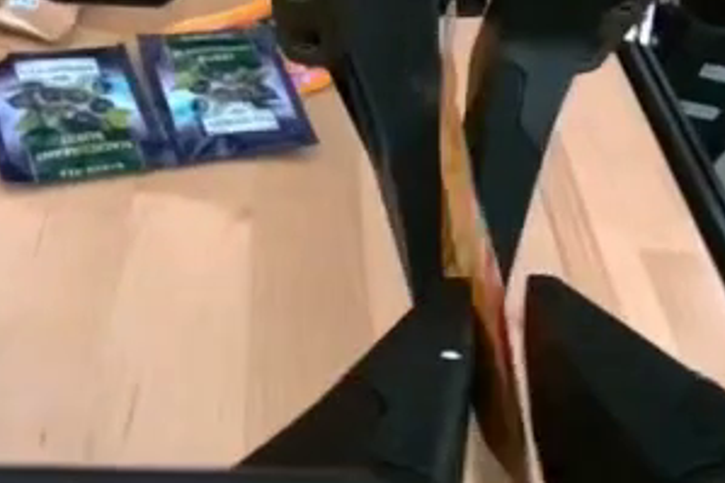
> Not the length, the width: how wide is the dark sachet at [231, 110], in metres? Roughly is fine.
That'd be about 0.06 metres.
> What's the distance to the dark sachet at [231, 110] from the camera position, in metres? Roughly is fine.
Looks like 0.36 metres.
